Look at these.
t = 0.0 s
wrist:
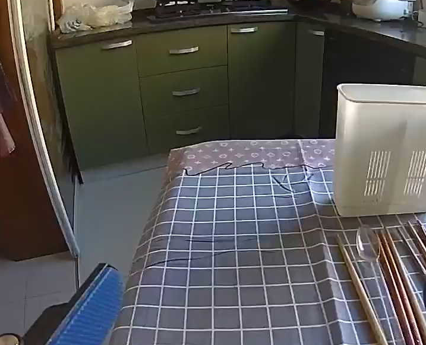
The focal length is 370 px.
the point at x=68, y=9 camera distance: 1.72 metres
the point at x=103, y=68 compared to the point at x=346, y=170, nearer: The point at x=346, y=170
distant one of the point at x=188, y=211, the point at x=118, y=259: The point at x=118, y=259
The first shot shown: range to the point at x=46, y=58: 1.49 metres
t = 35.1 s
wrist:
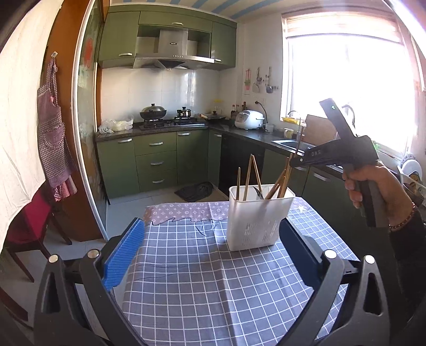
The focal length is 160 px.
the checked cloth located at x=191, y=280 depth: 0.30 metres
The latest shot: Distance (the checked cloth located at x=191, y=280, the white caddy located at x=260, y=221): 0.20 metres
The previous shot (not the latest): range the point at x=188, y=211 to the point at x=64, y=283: 1.09 metres
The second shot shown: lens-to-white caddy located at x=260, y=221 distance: 0.34 metres
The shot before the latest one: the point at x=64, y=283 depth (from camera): 1.32 metres
